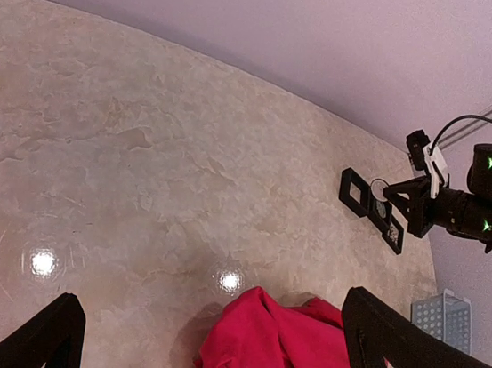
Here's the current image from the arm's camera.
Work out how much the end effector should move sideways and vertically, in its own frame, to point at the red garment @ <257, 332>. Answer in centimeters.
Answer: Aligning the claw with the red garment @ <257, 332> in the tool frame takes 4.4 cm to the right and 15.5 cm down.
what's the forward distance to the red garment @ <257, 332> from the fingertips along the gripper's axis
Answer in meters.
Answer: Looks like 0.087 m.
